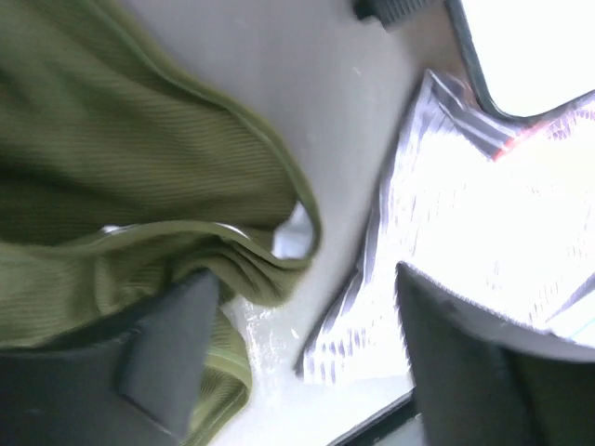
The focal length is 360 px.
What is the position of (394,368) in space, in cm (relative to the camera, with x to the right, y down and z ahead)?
(6.8, 10.7, 26.6)

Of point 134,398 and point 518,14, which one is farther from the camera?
point 518,14

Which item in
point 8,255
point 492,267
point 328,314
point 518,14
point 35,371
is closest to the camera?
point 35,371

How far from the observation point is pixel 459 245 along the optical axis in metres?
0.24

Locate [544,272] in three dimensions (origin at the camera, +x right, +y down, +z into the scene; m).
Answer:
(0.204, 0.041, 0.303)

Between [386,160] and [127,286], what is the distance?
0.13 meters

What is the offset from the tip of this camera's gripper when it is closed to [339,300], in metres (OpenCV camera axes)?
(0.020, 0.024, 0.056)

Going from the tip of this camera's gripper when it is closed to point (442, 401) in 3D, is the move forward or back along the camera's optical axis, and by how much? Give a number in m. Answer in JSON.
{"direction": "back", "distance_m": 0.055}

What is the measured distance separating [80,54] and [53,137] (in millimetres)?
26

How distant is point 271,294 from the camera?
0.17 metres

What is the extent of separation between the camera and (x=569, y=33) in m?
0.14

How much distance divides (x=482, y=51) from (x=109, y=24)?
0.456ft

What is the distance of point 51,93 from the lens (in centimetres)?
10.6

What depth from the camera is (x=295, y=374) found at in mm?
216

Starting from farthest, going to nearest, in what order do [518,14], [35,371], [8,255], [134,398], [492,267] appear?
[492,267]
[518,14]
[8,255]
[134,398]
[35,371]

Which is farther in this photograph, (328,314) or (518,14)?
(328,314)

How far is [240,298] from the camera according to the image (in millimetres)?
173

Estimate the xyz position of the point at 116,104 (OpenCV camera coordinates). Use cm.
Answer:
(-5.9, -3.8, 11.4)

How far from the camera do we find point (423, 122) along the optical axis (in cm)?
18.2

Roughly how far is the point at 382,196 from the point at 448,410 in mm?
117

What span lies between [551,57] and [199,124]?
14.9 centimetres

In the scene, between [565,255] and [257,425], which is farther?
[565,255]

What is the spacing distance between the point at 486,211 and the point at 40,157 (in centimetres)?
24.3

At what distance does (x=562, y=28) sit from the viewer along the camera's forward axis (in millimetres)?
144

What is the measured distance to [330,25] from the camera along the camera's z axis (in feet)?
0.47

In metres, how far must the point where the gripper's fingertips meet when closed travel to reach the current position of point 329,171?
0.05

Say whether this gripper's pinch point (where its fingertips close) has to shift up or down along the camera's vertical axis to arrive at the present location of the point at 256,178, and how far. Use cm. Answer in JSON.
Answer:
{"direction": "up", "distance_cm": 3.8}
